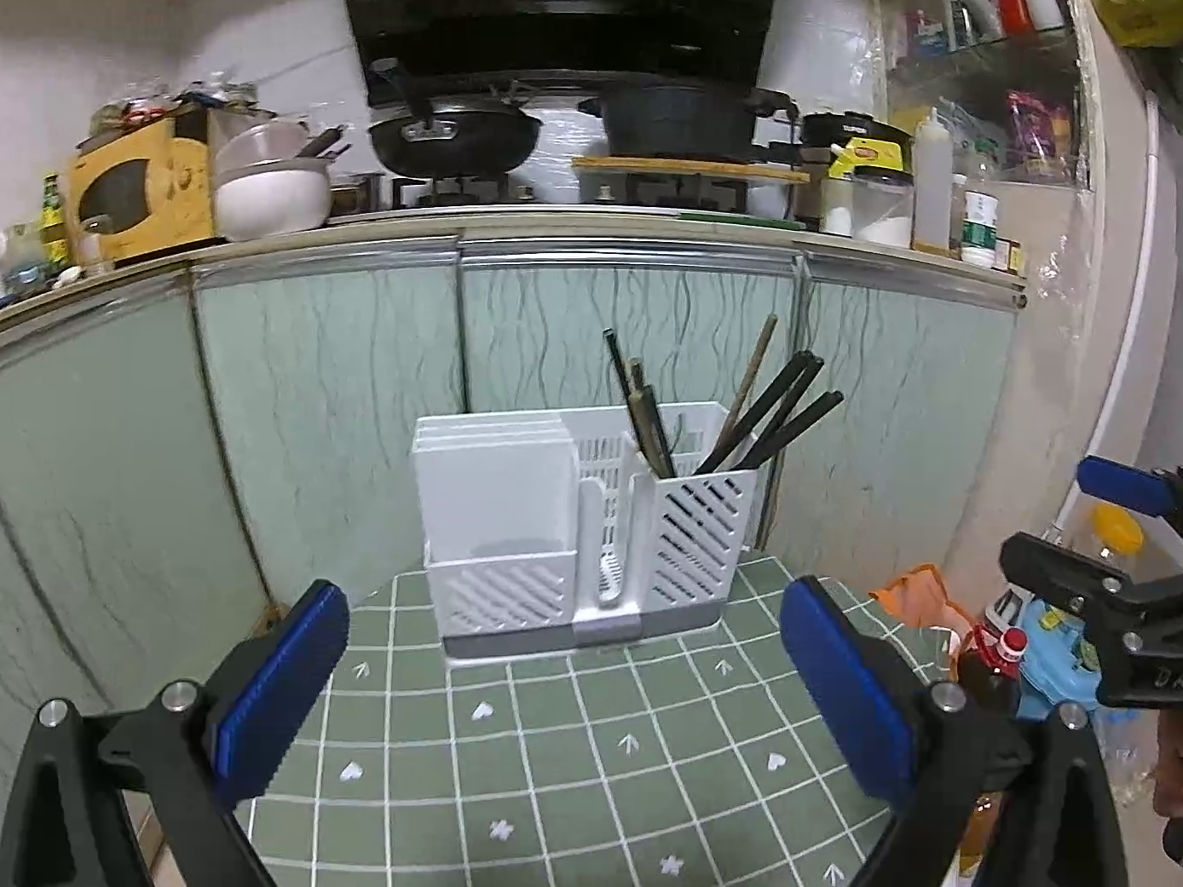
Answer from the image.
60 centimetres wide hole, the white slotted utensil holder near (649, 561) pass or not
yes

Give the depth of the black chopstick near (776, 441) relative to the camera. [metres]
The black chopstick near (776, 441) sits about 0.340 metres away.

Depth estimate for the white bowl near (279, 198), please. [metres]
Estimated at 0.608 metres.

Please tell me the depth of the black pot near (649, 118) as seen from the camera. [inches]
Looks like 29.7 inches.

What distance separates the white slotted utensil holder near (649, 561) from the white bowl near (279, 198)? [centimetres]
67.5 centimetres

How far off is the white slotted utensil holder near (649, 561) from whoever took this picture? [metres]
0.374 metres, roughly.

